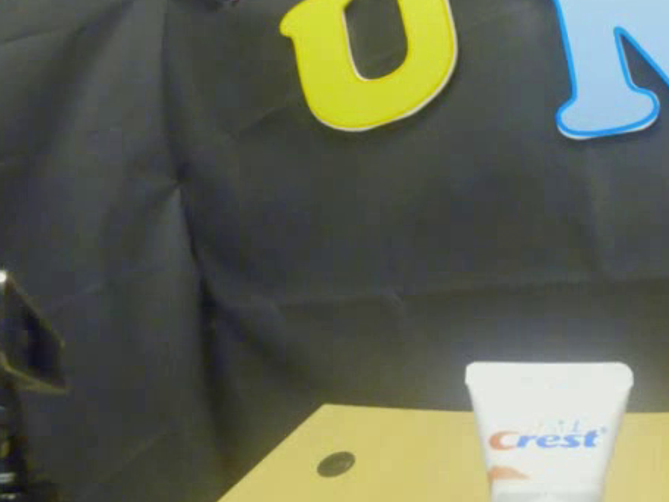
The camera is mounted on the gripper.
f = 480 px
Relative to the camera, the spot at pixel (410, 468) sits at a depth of 50.2 centimetres.
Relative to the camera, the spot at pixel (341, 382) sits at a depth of 86.5 centimetres.
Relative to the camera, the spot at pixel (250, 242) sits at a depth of 92.2 centimetres.
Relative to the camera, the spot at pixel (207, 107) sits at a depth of 93.7 centimetres.
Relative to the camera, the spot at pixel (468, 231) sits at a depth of 59.7 centimetres.
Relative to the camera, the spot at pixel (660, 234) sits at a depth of 41.2 centimetres.
